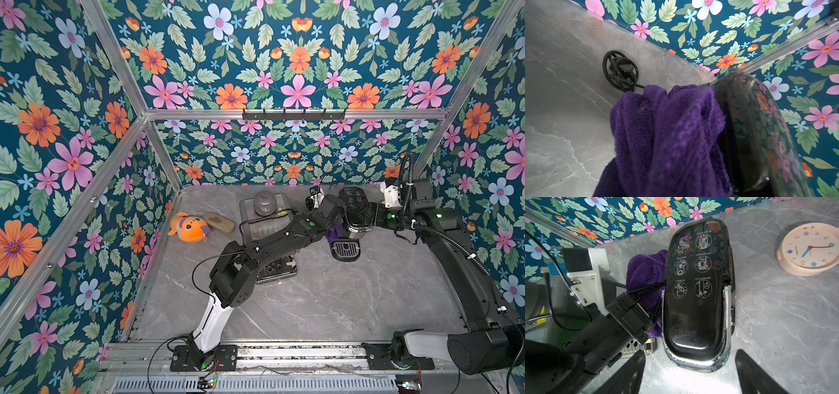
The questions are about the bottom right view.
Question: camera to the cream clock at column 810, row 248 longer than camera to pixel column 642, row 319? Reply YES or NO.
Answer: YES

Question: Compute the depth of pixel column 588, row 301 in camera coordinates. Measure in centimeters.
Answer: About 14.0 cm.

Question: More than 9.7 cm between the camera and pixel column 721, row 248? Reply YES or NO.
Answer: YES

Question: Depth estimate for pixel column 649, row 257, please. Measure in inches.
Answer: Approximately 7.5 in.

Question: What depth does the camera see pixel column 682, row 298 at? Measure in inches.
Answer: 5.7 in.

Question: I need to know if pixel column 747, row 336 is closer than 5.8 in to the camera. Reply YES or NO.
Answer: NO

